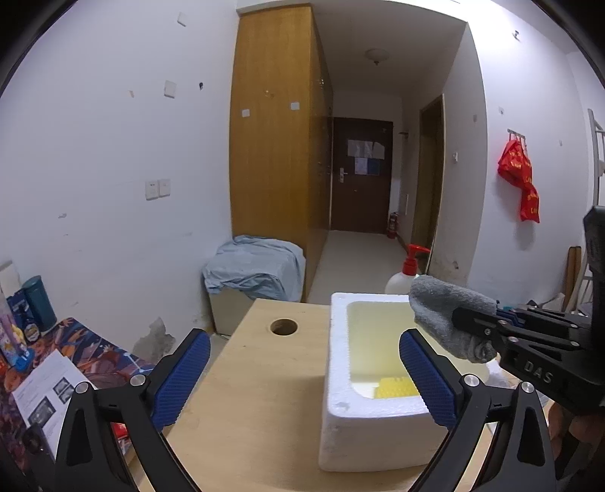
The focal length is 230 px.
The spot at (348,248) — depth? 329.0cm or so.
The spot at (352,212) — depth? 399.2cm or so.
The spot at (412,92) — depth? 246.5cm or so.
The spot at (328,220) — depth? 363.7cm or so.
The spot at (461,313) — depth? 14.9cm or so.
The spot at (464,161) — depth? 144.2cm or so.
